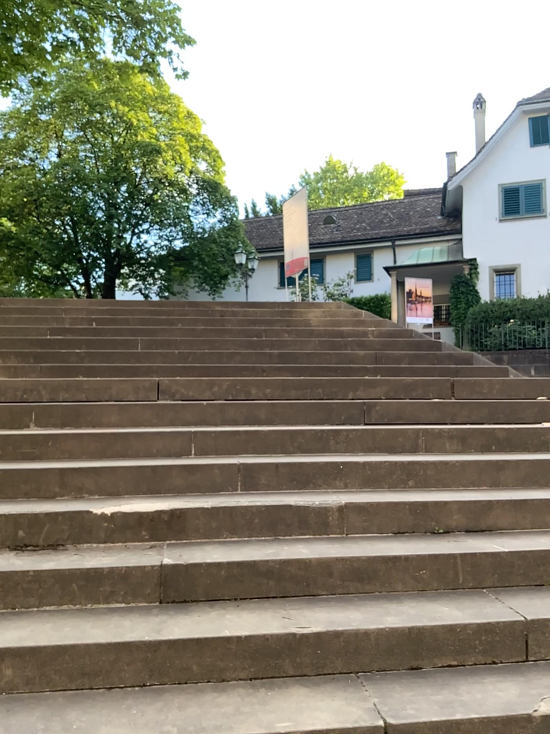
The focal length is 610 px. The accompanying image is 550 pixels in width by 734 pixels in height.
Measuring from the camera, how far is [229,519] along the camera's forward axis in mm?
2744

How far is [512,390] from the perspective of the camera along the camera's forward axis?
13.2ft

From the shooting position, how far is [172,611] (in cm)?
213

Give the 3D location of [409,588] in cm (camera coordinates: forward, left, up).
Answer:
(235, -52, -87)

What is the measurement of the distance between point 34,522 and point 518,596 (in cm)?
197

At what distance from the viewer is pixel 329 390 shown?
12.9ft

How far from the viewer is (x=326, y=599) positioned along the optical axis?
2.27 metres

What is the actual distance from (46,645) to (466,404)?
275cm

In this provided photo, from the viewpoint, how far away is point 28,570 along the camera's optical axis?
231cm

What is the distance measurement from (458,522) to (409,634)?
80 centimetres

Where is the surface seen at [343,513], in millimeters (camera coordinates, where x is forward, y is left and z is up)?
(2783, -317, -698)

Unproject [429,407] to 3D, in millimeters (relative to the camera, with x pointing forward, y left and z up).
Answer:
(3750, -951, -293)

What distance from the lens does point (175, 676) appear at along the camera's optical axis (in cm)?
195

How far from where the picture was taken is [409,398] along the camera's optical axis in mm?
3854

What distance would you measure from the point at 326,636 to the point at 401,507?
3.12 feet

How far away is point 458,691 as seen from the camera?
6.20 ft

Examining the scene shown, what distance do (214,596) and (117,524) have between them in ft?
2.00
